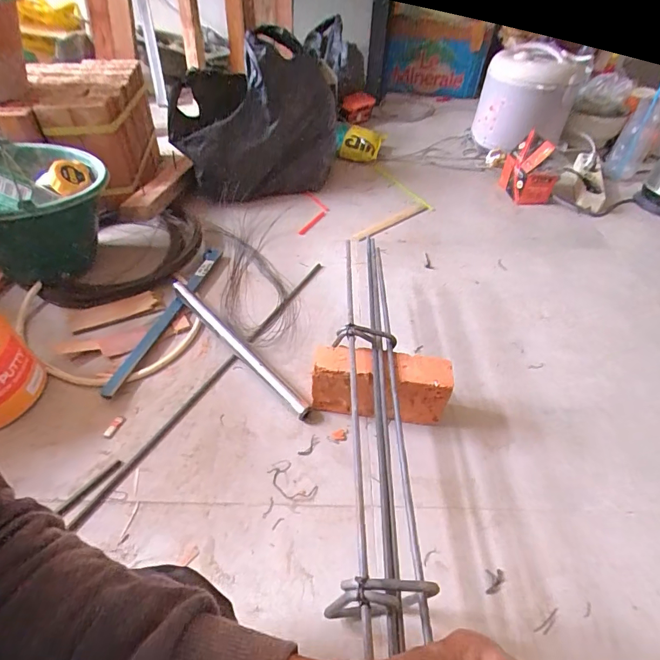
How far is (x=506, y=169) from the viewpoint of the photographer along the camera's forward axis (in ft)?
3.515

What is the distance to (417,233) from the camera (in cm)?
96.1

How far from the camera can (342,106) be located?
128.7 cm

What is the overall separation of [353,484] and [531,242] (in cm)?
70.3

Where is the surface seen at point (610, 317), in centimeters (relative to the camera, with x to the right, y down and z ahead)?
(51.7, -2.2, 76.3)

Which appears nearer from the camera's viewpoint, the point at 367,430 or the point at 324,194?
the point at 367,430

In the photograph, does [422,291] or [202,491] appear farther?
[422,291]

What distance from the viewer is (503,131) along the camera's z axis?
1.144 metres

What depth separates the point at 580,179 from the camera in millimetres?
1092

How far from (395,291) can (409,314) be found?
0.206 feet

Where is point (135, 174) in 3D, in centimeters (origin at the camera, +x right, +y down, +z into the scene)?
(-44.6, -35.7, 94.9)

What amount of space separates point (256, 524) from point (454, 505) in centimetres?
25.3

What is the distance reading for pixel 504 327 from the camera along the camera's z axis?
2.460ft

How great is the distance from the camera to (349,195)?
1084mm

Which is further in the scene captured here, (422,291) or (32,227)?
(422,291)

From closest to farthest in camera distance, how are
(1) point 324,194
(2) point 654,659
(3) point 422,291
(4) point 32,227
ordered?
(2) point 654,659 < (4) point 32,227 < (3) point 422,291 < (1) point 324,194

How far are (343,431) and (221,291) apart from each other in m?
0.387

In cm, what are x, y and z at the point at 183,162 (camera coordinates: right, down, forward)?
(-37.0, -42.5, 104.9)

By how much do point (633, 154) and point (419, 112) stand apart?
616 millimetres

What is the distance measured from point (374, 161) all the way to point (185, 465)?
1001 millimetres

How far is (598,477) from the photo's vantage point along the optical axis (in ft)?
1.844

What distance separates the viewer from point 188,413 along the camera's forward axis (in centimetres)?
62.2

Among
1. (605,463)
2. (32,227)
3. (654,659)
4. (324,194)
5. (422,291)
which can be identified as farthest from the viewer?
(324,194)
